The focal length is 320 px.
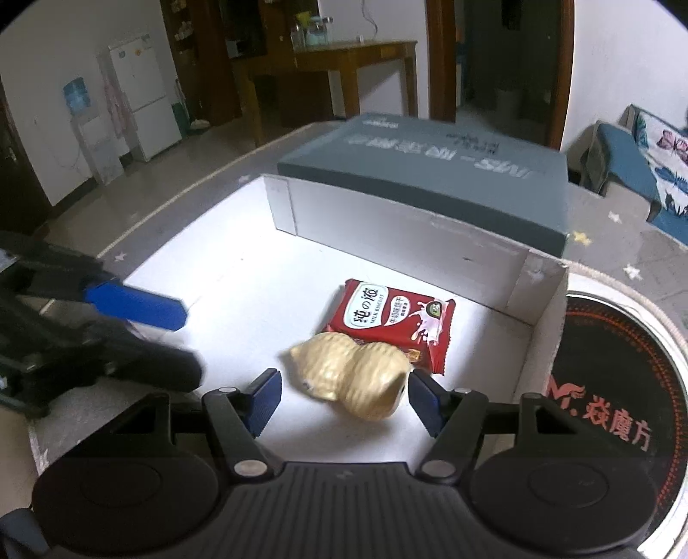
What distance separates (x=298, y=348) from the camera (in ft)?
0.629

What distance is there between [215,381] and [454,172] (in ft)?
0.846

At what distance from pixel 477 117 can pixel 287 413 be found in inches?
122.54

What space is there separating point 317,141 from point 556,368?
1.056 feet

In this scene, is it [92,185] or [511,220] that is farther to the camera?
[92,185]

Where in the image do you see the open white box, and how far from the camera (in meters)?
[387,232], 0.247 meters

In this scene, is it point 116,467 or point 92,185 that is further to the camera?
point 92,185

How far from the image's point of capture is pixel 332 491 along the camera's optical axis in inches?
1.89

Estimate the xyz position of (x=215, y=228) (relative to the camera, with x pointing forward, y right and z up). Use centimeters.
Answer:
(26.2, -11.3, 6.1)

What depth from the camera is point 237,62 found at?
2.836 m

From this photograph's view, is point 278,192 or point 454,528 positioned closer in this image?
point 454,528

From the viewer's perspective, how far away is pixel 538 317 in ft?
0.672

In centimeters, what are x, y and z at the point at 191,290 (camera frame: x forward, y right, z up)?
(26.3, -13.6, 0.6)

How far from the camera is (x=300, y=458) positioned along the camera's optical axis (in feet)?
0.572

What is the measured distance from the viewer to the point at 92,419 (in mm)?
198

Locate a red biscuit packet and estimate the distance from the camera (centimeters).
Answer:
(387, 316), 20.7 centimeters

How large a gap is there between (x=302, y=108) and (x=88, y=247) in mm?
2029

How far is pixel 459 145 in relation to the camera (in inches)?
11.69

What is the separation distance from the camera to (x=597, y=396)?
17.2 cm

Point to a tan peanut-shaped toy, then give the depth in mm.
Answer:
[357, 379], 168 mm
